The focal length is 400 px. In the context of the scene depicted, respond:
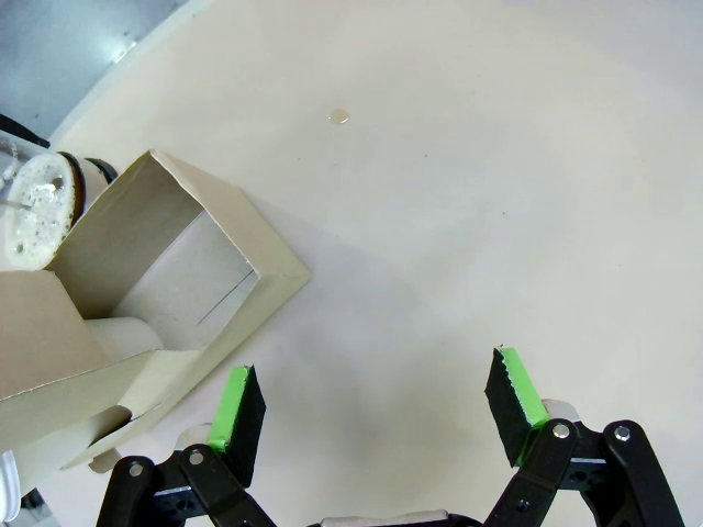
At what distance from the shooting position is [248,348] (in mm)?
247

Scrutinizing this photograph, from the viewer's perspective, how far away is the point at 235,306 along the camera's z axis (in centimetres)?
25.0

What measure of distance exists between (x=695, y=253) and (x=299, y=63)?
0.314 m

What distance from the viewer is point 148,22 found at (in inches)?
51.96

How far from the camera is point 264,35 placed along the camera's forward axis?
0.845ft

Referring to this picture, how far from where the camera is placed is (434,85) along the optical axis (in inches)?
9.37

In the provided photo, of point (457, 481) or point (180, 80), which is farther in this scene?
point (180, 80)

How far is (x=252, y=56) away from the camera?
258 mm

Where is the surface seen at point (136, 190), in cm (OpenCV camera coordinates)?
(-11.2, -4.1, 18.4)

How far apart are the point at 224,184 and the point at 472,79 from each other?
0.173m

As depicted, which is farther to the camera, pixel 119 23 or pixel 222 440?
pixel 119 23

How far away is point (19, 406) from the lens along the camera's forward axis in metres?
0.098

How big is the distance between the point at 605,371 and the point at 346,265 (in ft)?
0.596

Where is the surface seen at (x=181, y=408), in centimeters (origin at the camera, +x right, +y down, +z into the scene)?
(-12.0, 9.9, 25.2)

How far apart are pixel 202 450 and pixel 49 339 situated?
3.78 inches

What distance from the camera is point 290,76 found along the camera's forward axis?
253mm

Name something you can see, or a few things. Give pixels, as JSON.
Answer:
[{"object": "round-topped vessel", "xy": [43, 209]}]

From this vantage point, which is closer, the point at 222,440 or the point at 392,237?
the point at 222,440
